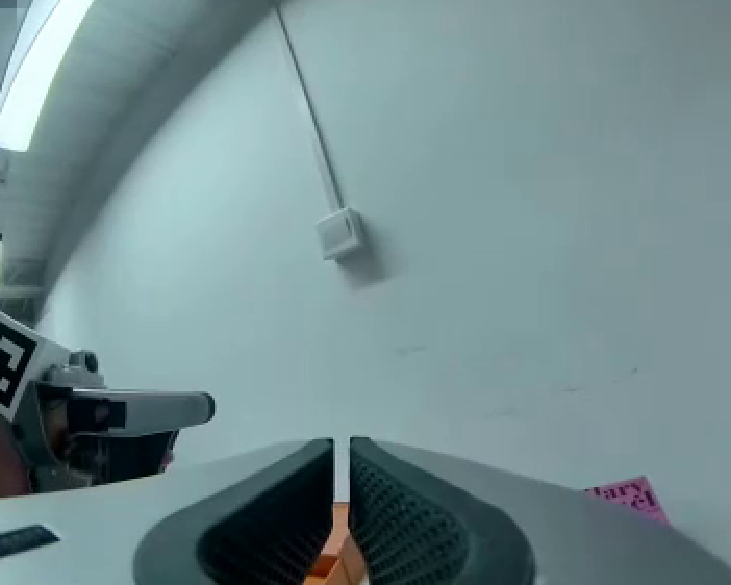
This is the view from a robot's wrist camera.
Q: From the camera's viewpoint, is the point at x=311, y=475 closer in than the point at x=623, y=227?
A: yes
Q: Camera-to-point at x=400, y=561 range? Answer in a sentence.
A: Relative to the camera, the point at x=400, y=561 sits at a depth of 74 mm.
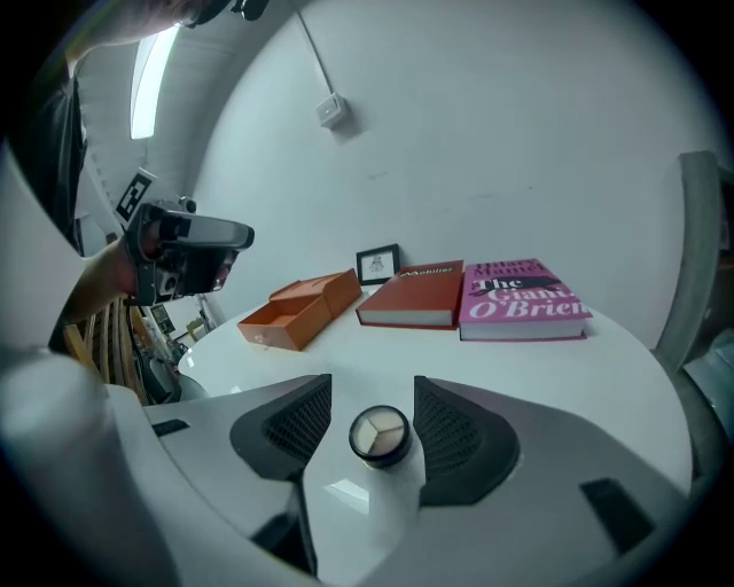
Q: From the camera's viewpoint, is the point at x=241, y=210 closer in than the point at x=505, y=323?
A: no
Q: Camera-to-point at x=424, y=421 range? Answer in a sentence.
A: Relative to the camera, the point at x=424, y=421 sits at a depth of 85 mm.
